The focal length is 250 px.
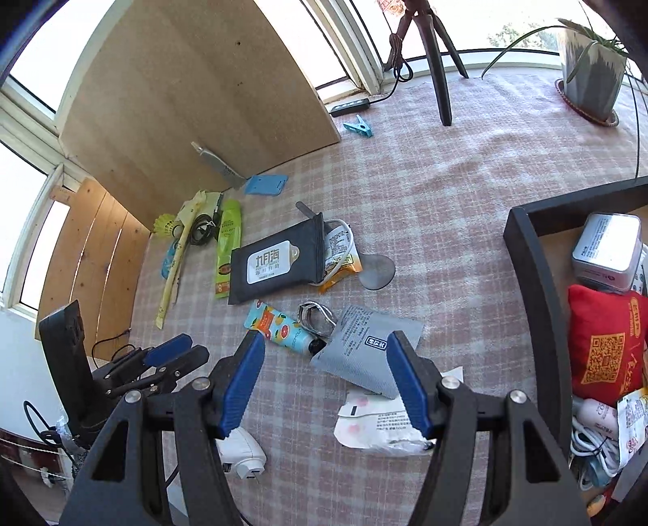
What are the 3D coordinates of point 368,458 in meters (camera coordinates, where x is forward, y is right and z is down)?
(0.168, 0.038, 0.165)

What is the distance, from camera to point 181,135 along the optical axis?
1.032ft

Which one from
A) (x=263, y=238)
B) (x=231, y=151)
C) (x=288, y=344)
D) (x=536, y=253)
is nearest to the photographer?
(x=536, y=253)

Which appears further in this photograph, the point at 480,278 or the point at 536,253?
the point at 480,278

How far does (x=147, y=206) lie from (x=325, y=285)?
521 mm

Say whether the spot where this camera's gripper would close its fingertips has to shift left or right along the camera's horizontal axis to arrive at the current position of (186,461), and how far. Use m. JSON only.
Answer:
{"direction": "left", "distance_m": 0.037}

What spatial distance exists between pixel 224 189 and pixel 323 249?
0.915ft

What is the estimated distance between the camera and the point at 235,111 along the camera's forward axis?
0.923 feet

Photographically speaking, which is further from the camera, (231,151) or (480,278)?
(231,151)

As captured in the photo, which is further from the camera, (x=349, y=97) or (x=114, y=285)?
(x=114, y=285)

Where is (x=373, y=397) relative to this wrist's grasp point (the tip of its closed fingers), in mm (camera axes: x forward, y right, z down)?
(50, 38, 67)

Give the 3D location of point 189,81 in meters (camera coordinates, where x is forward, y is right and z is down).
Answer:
(0.234, -0.189, -0.262)

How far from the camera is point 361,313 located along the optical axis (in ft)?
0.713

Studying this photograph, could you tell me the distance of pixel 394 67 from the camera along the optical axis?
29.0 cm

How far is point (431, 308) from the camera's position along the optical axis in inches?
7.65

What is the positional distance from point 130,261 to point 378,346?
637mm

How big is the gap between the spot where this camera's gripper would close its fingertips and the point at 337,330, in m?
0.080

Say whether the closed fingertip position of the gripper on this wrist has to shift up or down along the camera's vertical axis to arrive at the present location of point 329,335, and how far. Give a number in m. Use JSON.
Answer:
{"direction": "down", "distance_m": 0.023}

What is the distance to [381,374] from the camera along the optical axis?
0.585ft

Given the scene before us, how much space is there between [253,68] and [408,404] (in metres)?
0.354

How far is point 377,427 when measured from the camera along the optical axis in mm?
168

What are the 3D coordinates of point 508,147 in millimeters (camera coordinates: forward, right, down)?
(200, 207, -138)

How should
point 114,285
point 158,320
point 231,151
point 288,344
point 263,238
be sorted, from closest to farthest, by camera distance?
point 288,344
point 263,238
point 231,151
point 158,320
point 114,285

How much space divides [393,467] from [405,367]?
0.481 ft

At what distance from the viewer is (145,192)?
17.20 inches

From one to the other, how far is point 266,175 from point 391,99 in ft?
0.766

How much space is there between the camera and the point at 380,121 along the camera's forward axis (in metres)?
0.302
